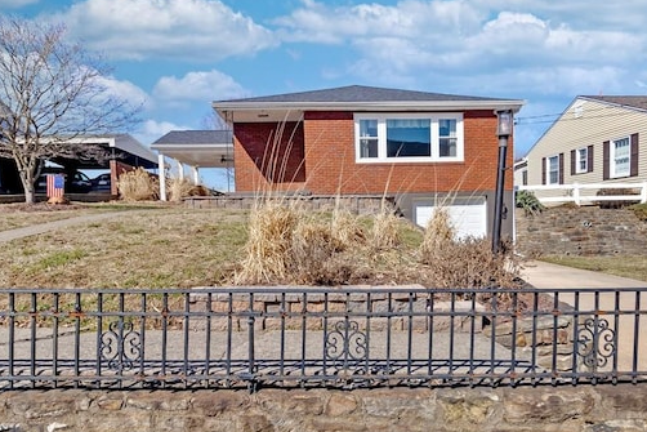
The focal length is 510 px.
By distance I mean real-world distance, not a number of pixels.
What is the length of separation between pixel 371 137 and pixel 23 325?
1114 cm

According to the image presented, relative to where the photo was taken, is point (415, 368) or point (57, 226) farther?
point (57, 226)

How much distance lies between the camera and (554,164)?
77.4ft

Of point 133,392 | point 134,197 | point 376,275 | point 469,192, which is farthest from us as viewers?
point 134,197

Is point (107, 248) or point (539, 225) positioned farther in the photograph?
point (539, 225)

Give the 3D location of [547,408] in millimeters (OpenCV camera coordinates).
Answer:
(1205, 1035, 2658)

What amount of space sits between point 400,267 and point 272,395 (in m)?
2.86

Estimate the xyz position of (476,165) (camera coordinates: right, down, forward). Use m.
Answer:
(4.42, -1.45, 14.53)

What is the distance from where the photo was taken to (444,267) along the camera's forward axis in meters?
4.94

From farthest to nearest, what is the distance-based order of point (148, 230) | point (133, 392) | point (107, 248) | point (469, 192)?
point (469, 192)
point (148, 230)
point (107, 248)
point (133, 392)

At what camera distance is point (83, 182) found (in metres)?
26.8

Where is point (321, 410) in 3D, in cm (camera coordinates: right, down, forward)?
(-1, 105, 273)

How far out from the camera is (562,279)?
823 centimetres

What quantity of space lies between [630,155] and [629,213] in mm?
2898

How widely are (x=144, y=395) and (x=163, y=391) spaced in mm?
92

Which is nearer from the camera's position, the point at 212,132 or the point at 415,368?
the point at 415,368

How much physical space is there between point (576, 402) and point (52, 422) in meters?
2.81

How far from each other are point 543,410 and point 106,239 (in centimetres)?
606

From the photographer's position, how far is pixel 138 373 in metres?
2.98

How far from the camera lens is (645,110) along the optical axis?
1730cm

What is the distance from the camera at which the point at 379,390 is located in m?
2.79

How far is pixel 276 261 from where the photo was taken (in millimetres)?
5122

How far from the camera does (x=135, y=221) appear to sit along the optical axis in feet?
28.8
